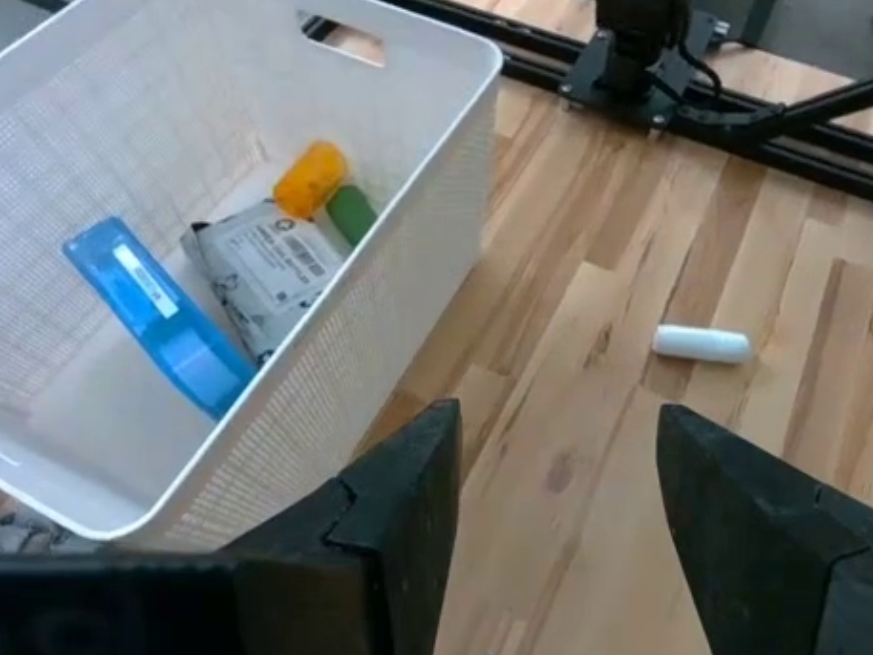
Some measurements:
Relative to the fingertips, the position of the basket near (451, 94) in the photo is higher.
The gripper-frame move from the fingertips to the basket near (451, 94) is 5.7 cm to the left, 6.2 cm up and 39.2 cm forward.
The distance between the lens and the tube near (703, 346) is 53.1 cm.
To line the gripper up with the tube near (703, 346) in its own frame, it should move 15.2 cm to the right and 14.1 cm down.
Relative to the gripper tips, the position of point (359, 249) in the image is higher.
